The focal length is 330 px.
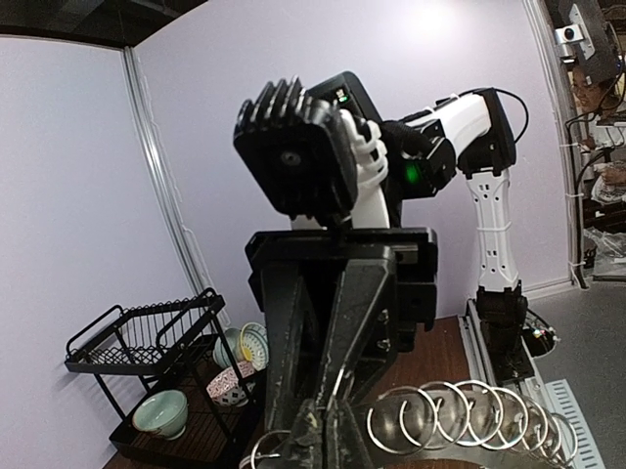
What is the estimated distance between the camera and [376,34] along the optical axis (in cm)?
61.6

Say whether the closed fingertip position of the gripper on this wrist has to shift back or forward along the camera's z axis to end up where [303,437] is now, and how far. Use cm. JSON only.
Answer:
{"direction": "back", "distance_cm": 2.4}

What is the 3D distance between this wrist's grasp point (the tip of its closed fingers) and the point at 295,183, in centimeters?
7.9

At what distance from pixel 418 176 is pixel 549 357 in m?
0.48

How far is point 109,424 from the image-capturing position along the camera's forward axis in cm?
53.1

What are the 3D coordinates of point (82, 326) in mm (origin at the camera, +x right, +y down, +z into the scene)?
(-501, 173, 547)

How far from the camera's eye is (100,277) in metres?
0.62

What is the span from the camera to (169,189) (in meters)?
0.86

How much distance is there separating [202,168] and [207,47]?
32.8 centimetres

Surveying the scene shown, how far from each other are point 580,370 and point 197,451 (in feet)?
2.24

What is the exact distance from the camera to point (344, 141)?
112mm

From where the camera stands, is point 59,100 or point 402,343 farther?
point 59,100

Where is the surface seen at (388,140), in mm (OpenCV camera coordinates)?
(50, -78, 236)

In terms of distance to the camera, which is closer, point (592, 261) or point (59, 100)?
point (59, 100)

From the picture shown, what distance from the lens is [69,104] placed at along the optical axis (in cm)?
57.8

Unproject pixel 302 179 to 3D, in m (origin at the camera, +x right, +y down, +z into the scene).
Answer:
(-0.007, -0.023, 0.115)

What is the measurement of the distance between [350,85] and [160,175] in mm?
803

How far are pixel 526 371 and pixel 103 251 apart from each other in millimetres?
896

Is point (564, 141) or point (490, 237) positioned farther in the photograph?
point (564, 141)

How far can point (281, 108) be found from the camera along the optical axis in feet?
0.31

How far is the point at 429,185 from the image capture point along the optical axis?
24.4 cm

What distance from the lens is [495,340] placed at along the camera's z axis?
1.712ft

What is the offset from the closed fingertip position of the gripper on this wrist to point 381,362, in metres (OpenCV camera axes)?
(0.029, 0.007, 0.063)

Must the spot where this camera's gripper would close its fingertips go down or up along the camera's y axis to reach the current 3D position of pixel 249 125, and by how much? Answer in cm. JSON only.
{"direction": "up", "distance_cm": 9.0}

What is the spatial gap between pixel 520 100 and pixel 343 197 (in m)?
0.68

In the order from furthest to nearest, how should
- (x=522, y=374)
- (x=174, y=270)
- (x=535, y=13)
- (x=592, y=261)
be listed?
1. (x=174, y=270)
2. (x=592, y=261)
3. (x=535, y=13)
4. (x=522, y=374)

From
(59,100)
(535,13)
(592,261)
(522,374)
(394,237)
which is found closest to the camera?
(394,237)
